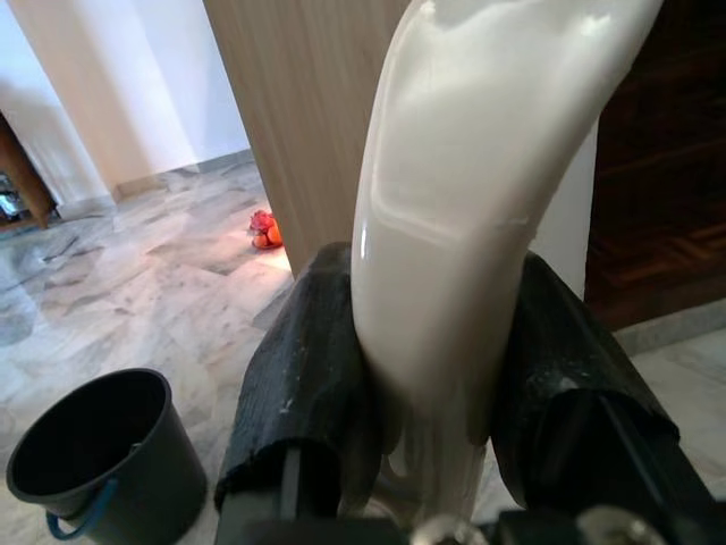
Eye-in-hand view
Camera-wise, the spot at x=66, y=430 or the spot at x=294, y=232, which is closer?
I'd say the spot at x=66, y=430.
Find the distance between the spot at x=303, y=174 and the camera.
I'd estimate 115.2 cm.
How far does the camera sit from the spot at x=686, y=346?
I'd estimate 102.5 cm.
